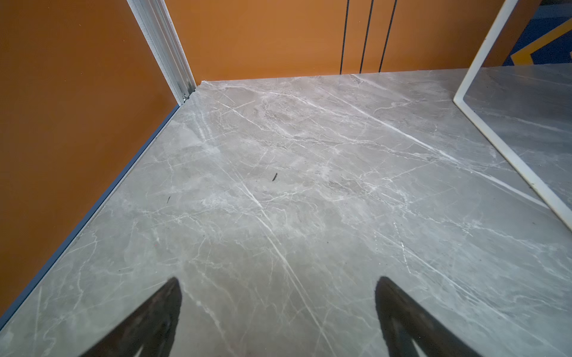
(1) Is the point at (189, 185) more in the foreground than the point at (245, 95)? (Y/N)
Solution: Y
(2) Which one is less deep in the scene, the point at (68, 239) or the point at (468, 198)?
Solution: point at (468, 198)
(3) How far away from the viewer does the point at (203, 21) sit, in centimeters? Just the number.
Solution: 37.5
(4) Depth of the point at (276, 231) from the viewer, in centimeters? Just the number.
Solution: 18.9
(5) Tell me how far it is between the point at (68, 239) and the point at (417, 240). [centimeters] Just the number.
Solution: 39.8
